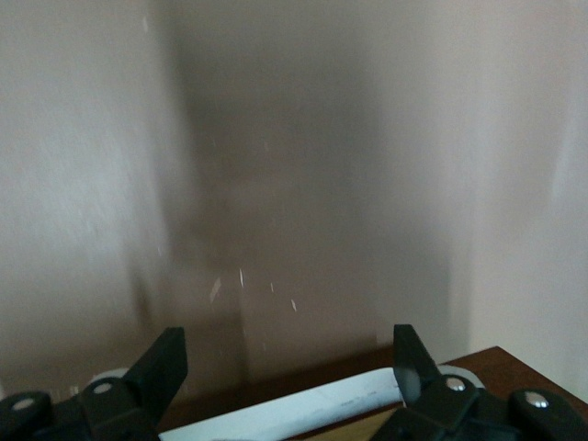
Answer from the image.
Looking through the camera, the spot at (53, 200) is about 227 mm away.
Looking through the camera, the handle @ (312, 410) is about 191 mm away.
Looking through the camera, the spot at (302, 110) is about 262 mm away.
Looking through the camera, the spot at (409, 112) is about 286 mm away.
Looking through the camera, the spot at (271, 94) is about 253 mm away.
